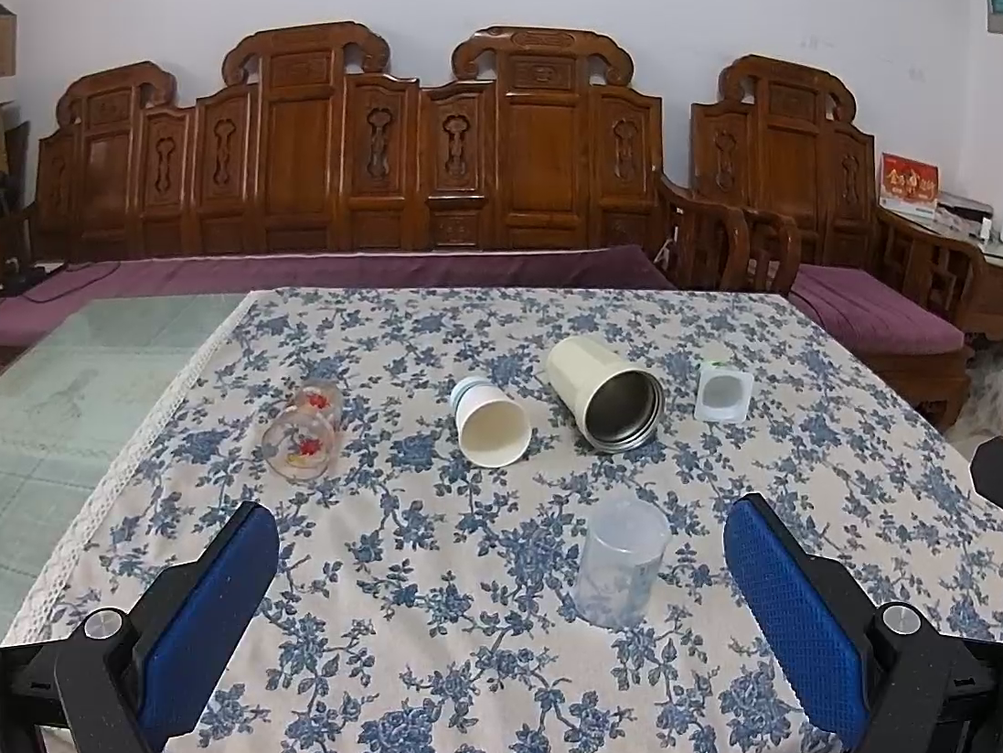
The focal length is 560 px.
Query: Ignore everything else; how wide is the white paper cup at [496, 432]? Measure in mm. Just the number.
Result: 66
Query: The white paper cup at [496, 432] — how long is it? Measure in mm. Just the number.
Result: 93
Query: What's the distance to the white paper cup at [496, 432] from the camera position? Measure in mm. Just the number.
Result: 526
